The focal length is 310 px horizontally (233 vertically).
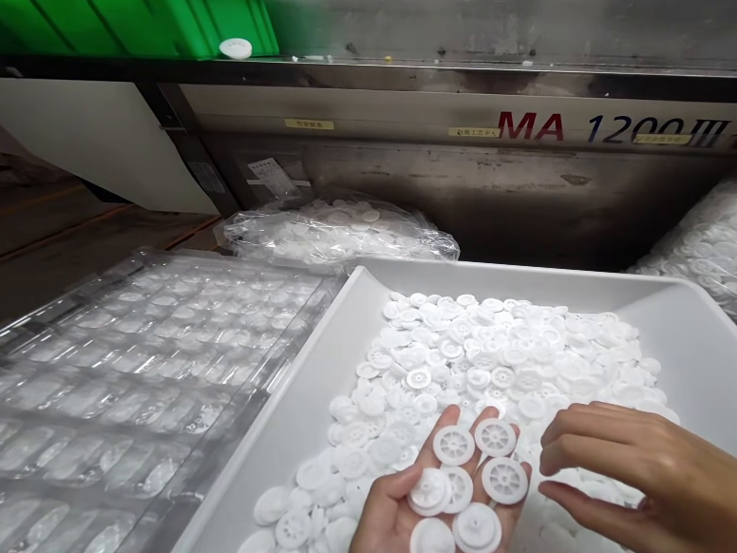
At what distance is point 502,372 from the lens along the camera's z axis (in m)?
0.34

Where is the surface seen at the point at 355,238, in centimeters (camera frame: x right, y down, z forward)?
(-1.6, -7.2, 44.8)

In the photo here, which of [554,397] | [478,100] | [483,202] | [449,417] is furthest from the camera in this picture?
[483,202]

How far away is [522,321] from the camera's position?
0.40m

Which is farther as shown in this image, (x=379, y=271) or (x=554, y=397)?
(x=379, y=271)

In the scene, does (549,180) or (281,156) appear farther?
(281,156)

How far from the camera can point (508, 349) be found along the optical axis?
345 mm

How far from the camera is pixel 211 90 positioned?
1.630ft

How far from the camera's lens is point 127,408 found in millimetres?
364

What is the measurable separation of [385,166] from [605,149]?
0.35 metres

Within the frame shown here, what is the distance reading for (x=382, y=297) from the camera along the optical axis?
0.48 meters

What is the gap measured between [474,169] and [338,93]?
242 millimetres

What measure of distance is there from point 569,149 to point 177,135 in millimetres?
625

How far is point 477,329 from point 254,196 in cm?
50.5

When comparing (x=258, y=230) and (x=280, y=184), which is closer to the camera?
(x=258, y=230)

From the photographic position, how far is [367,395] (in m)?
0.36

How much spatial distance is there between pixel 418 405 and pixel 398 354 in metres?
0.08

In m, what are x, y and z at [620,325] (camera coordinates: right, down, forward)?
(0.356, 0.096, 0.374)

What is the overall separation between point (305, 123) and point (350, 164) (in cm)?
9.4

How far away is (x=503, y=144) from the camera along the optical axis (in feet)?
1.34

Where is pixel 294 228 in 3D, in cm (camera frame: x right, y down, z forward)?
(-10.5, -9.7, 48.9)

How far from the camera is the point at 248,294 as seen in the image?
477 mm

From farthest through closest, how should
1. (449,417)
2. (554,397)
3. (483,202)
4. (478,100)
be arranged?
(483,202) > (478,100) > (554,397) > (449,417)
